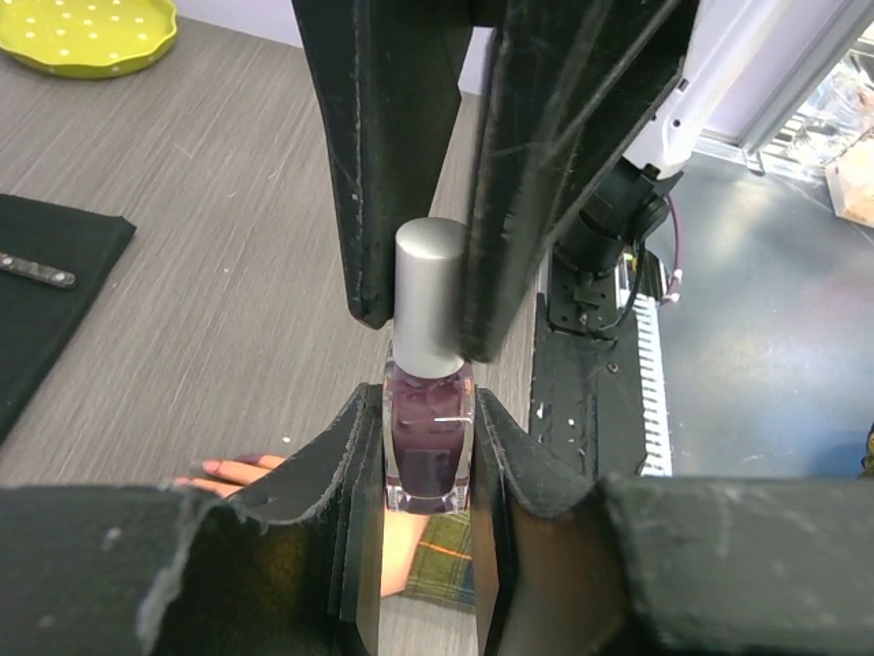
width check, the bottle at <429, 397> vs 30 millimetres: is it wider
nope
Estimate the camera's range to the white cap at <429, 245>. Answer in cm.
9.9 centimetres
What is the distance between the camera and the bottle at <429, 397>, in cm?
11.4 centimetres
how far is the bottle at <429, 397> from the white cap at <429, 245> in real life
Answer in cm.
3.3 centimetres
